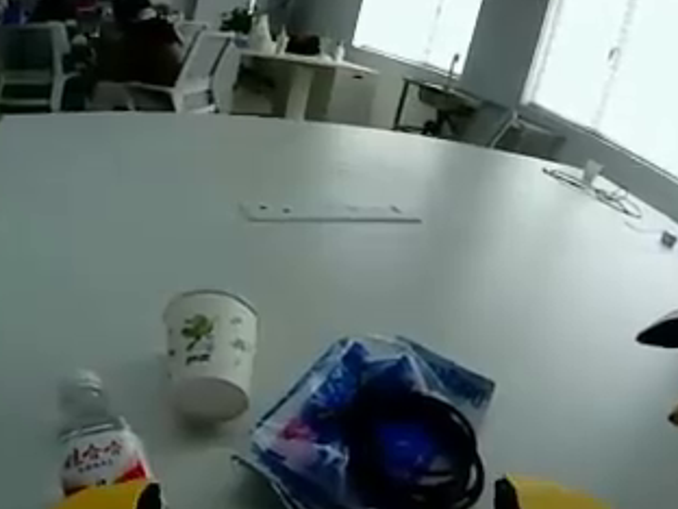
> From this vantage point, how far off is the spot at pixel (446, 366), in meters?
About 0.368 m
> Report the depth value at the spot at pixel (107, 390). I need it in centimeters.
About 29.2 cm
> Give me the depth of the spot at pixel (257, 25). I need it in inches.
About 123.3 in
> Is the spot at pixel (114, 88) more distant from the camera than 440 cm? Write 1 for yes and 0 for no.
0
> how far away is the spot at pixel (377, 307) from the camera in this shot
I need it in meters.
About 0.475 m
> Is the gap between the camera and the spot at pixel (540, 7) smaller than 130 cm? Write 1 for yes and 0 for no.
0
